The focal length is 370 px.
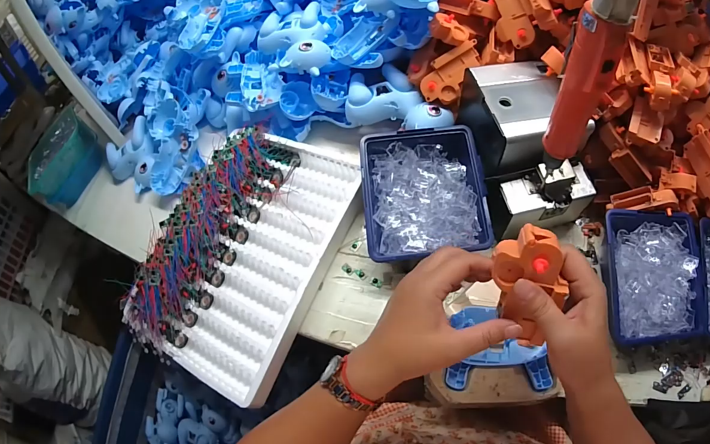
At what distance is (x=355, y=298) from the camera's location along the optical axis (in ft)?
1.475

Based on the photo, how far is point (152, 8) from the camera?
2.356ft

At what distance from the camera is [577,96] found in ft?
0.754

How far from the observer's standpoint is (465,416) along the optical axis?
0.381 metres

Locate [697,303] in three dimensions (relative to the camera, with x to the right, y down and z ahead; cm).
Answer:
(41.4, 10.5, 29.6)

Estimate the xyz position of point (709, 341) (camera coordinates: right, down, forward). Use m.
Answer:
(0.483, 0.175, 0.309)

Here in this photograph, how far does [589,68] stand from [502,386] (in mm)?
312

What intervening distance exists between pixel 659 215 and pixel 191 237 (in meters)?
0.616

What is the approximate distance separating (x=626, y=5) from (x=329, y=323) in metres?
0.434

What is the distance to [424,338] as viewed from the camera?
0.255 metres

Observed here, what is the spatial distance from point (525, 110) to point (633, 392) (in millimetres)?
375

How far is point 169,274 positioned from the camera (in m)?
0.441

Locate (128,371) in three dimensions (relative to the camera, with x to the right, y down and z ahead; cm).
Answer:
(-63.4, 39.2, 79.8)

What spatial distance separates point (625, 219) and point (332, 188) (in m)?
0.388

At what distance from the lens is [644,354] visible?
1.096ft

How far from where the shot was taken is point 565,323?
217 mm

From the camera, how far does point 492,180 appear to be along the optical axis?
0.402 meters
